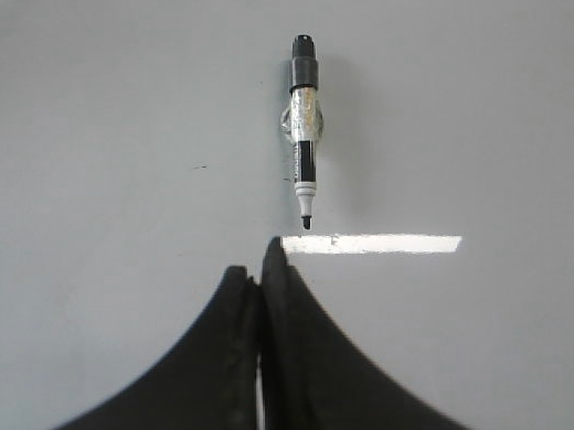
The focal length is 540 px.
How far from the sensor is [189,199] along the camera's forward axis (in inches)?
14.60

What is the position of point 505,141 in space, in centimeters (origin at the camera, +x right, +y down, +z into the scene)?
(15.4, -5.2, 39.0)

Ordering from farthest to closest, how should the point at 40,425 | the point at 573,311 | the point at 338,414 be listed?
the point at 573,311, the point at 40,425, the point at 338,414

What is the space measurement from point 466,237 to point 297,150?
13.1 centimetres

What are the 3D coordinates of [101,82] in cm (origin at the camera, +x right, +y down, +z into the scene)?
(-13.4, -9.6, 38.0)

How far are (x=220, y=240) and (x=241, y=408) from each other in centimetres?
29.9

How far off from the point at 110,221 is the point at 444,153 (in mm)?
236

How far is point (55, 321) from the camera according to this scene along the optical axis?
0.35 m

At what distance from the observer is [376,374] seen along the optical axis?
0.08 metres

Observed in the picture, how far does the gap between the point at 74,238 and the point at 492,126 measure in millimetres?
302

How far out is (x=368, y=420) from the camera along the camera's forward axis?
0.07 meters

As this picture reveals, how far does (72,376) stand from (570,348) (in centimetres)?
32.5

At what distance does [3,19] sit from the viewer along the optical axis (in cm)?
38.4

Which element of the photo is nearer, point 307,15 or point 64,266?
point 64,266

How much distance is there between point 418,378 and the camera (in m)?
0.36

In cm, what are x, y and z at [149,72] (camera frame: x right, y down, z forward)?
(-9.9, -10.3, 38.3)

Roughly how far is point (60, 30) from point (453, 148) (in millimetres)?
297

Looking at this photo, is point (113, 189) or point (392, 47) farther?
point (392, 47)

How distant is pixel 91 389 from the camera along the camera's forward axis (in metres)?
0.35

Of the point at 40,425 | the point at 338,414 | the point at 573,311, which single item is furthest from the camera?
the point at 573,311

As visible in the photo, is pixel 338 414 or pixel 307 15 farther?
pixel 307 15

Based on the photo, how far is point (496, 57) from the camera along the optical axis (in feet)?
1.31

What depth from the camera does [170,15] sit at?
0.39 m
